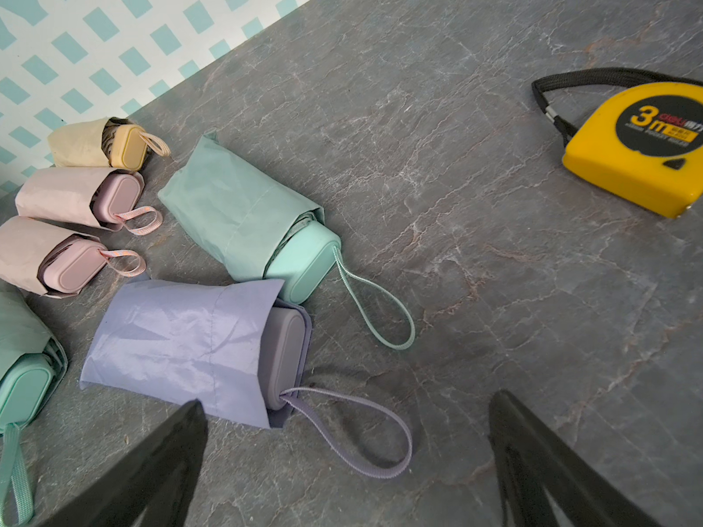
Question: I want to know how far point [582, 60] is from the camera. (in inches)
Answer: 8.2 inches

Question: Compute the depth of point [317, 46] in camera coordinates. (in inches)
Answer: 13.6 inches

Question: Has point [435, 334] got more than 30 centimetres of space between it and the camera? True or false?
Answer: False

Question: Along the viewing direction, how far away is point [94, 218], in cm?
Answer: 30.6 centimetres

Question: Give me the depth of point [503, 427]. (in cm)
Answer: 9.2 centimetres

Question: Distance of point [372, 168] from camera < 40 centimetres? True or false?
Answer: True

